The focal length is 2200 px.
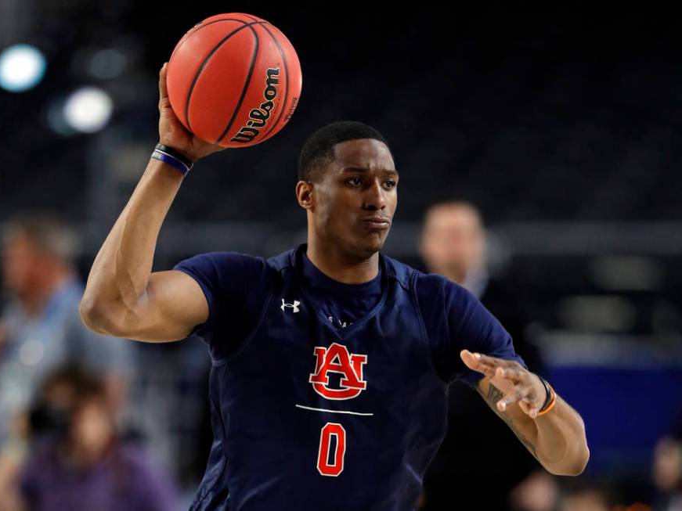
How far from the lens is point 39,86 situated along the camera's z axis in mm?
34657

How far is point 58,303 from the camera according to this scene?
13099 millimetres

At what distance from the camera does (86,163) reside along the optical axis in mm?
31211

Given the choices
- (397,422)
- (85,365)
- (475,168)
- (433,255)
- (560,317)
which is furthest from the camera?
(475,168)

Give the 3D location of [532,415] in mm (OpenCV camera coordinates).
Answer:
(496, 417, 5703)

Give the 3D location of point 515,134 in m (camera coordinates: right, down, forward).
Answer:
(2.48, -1.72, 31.27)

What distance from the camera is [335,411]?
6047 millimetres

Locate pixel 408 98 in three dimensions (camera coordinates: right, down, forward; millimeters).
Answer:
(1026, -2399, 33476)

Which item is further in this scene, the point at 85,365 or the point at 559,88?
the point at 559,88

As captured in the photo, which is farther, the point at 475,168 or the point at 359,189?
the point at 475,168

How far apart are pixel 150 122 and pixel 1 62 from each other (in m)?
2.82

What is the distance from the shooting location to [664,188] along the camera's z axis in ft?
92.1

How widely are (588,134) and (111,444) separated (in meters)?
18.7

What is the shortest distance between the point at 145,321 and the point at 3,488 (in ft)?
25.6

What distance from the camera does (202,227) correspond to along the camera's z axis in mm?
26271

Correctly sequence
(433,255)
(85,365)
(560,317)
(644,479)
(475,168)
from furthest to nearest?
1. (475,168)
2. (560,317)
3. (644,479)
4. (85,365)
5. (433,255)

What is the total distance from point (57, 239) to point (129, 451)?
1359 mm

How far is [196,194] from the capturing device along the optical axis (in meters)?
28.9

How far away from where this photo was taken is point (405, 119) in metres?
32.4

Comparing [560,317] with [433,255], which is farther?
[560,317]

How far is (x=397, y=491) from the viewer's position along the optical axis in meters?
6.10

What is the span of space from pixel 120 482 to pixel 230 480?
7.26m

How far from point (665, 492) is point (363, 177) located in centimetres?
989
